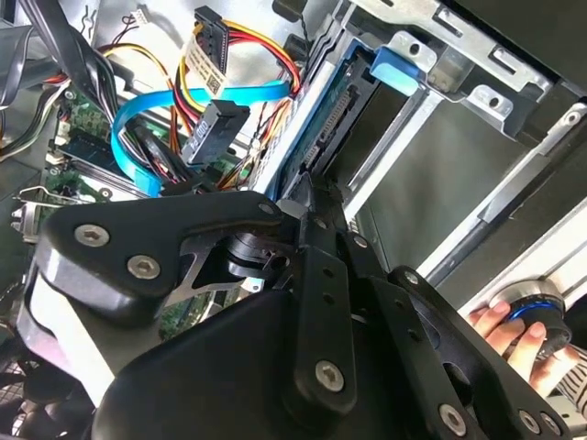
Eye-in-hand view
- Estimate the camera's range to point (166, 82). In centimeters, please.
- 27.6 centimeters.
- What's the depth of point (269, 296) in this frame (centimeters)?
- 8.2 centimeters.
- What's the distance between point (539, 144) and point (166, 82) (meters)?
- 0.248 meters.
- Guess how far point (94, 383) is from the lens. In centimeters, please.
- 6.2 centimeters.
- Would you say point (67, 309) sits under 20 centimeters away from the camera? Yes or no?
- Yes.
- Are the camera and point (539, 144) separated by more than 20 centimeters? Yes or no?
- No.
